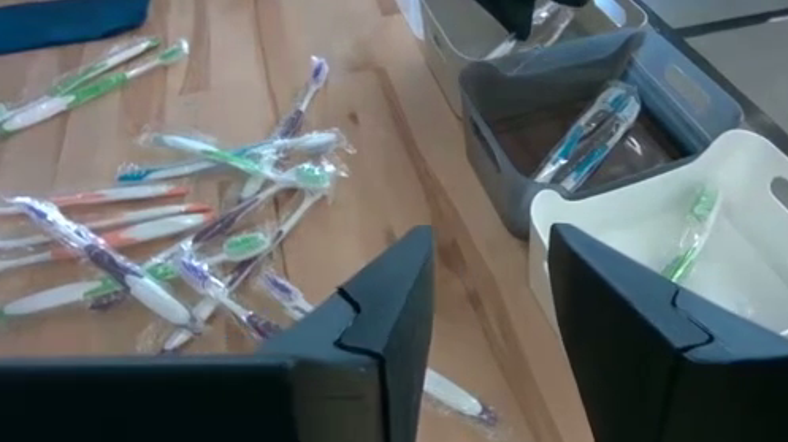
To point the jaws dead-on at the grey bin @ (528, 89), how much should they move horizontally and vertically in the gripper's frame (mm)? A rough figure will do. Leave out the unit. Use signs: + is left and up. -57, -47
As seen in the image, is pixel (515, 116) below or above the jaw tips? above
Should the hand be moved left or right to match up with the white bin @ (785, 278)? right
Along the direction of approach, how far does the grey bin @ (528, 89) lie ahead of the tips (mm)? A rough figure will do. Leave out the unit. 367
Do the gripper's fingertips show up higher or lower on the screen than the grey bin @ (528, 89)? lower
